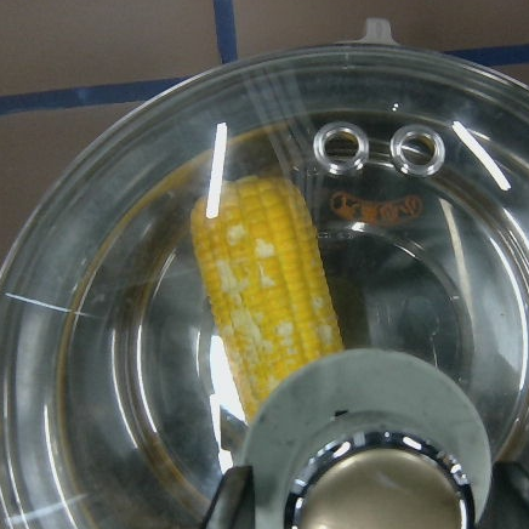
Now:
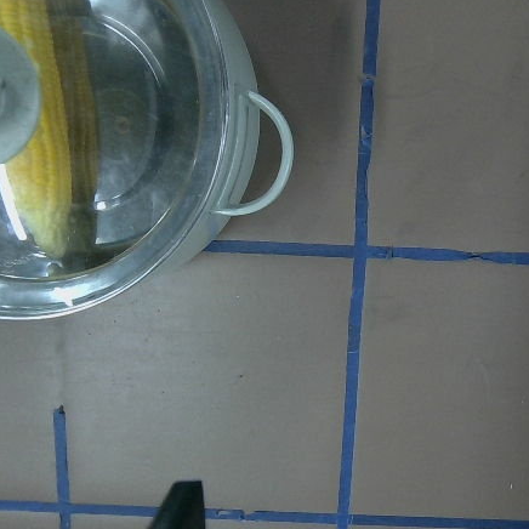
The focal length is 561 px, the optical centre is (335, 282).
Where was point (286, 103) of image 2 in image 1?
out of view
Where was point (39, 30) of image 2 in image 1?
[321, 276]
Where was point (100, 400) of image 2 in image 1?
out of view
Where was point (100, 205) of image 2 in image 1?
hidden
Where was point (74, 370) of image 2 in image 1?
out of view
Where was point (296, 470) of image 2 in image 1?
out of view
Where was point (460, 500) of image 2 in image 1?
out of view
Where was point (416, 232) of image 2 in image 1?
out of view
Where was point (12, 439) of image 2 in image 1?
out of view
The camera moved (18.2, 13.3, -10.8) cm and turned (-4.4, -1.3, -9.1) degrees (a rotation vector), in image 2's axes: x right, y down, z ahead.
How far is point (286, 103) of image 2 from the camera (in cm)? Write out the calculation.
Match in image 1: out of view, so can't triangulate
Depth by eye ≈ 42.7 cm
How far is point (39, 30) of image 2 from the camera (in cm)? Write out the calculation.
Match in image 1: (321, 276)
Lens distortion: small
Without the rotation = (321, 276) rotated by (4.4, 1.3, 9.1) degrees = (338, 232)
Disparity in x = 338 - 39 = 299 px
Pixels from centre = 338 - 335 = 3 px
Depth = (focal length × move right - pixels from centre × move ahead) / disparity = (561 × 18.2 - 3 × (-10.8)) / 299 = (10210.2 - (-32.4)) / 299 = 10242.6 / 299 = 34.3 cm
